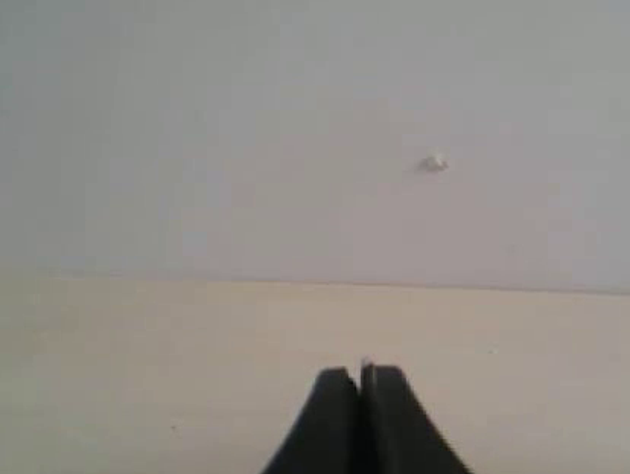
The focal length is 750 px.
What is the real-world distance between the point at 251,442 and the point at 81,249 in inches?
11.96

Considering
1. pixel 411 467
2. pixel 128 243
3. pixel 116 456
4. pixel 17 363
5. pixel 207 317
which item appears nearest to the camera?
pixel 411 467

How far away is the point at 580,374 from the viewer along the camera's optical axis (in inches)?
23.02

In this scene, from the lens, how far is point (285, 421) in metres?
0.510

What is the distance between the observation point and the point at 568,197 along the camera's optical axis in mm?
681

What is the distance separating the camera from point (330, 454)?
0.089 meters

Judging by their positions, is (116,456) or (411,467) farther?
(116,456)

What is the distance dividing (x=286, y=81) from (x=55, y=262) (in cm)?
27.7

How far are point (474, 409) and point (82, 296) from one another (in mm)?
354

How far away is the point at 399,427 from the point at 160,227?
2.038 feet

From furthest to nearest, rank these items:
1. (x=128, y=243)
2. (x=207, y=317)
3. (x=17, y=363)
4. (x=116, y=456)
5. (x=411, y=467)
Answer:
1. (x=128, y=243)
2. (x=207, y=317)
3. (x=17, y=363)
4. (x=116, y=456)
5. (x=411, y=467)

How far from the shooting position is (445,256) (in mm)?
708

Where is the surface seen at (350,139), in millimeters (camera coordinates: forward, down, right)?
(659, -86, 32)

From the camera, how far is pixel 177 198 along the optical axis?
683mm

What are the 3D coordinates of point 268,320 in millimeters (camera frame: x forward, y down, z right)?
(644, 71, -39)

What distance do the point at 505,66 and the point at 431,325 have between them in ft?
0.760

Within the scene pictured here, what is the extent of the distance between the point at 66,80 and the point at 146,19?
0.088 m

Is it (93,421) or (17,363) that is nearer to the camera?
(93,421)

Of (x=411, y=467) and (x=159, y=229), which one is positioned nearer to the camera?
(x=411, y=467)

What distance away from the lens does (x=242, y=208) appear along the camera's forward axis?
0.687 metres

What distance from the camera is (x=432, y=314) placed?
0.669 meters

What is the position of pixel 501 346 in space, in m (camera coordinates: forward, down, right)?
(0.621, 0.091, 0.156)

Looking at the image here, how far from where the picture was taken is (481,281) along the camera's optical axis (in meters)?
0.719
